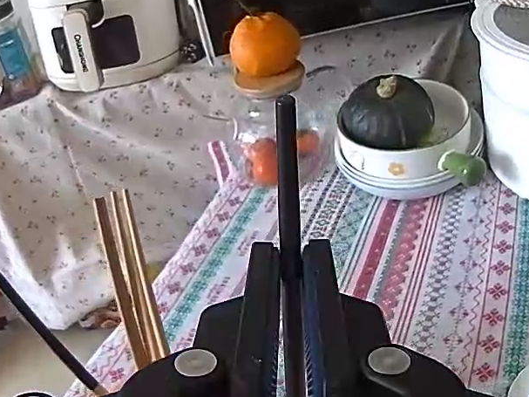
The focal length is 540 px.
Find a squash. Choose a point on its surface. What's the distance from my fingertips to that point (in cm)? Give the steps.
Where the fingertips would meet: at (298, 268), depth ~ 12.9 cm
Squash: at (389, 114), depth ~ 55.8 cm
Ahead = object depth - fingertip depth = 55.8 - 12.9 = 42.9 cm
Right of the fingertips ~ 9.9 cm
Down from the fingertips ~ -4.2 cm
Total distance = sqrt(ahead**2 + right**2 + down**2) = sqrt(42.9**2 + 9.9**2 + (-4.2)**2) = 44.2 cm
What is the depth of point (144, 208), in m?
0.852
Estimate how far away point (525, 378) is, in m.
0.350
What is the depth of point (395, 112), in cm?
55.8
